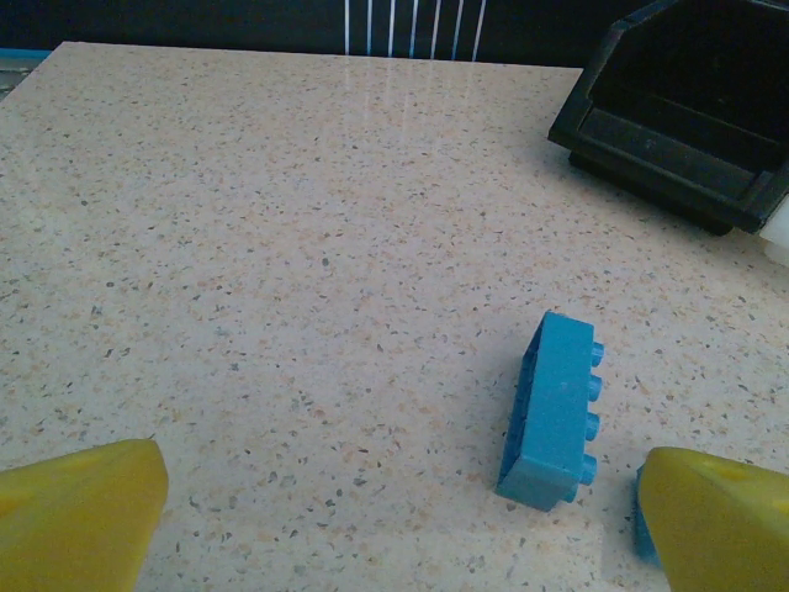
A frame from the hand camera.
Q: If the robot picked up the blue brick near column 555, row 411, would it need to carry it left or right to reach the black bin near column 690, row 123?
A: right
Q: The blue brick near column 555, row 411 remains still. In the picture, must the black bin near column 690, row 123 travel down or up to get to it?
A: down
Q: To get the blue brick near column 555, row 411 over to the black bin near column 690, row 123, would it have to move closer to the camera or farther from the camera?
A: farther
